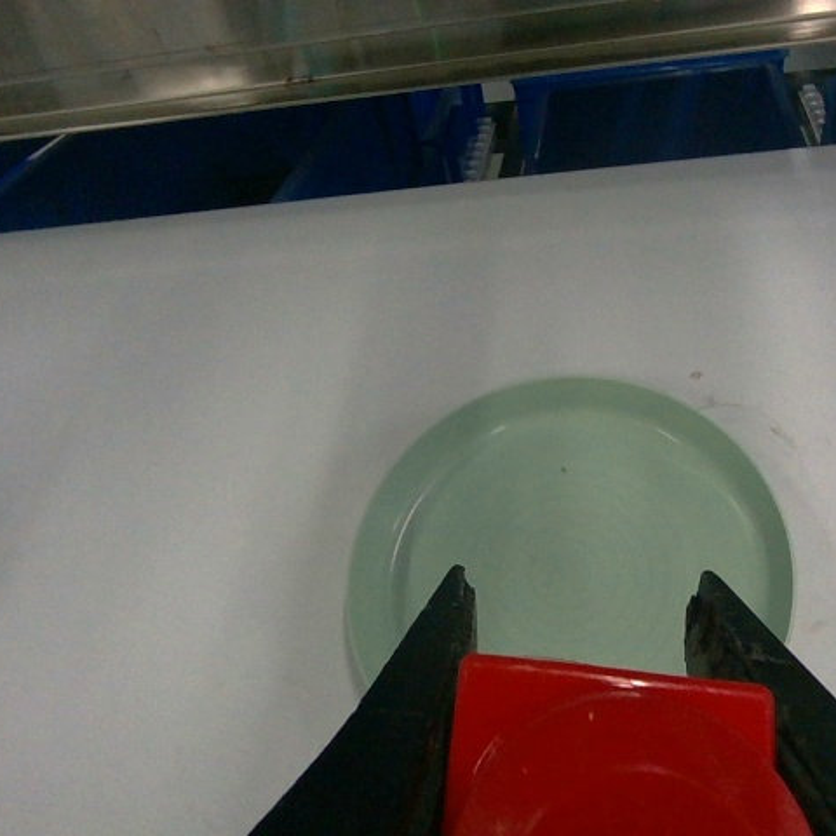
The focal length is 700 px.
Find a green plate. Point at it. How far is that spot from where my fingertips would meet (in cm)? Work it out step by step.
Where the fingertips would meet: pixel (579, 590), depth ≈ 10.1 cm
Green plate: pixel (575, 505), depth ≈ 32.1 cm
Ahead = object depth - fingertip depth = 32.1 - 10.1 = 22.0 cm
Right of the fingertips ≈ 1.8 cm
Down from the fingertips ≈ 1.1 cm
Distance = sqrt(ahead^2 + right^2 + down^2) = sqrt(22.0^2 + 1.8^2 + 1.1^2) = 22.1 cm
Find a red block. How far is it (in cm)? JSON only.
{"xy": [610, 751], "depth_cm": 6.1}
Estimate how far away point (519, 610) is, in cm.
29.7
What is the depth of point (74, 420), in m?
0.407
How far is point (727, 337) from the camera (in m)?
0.364
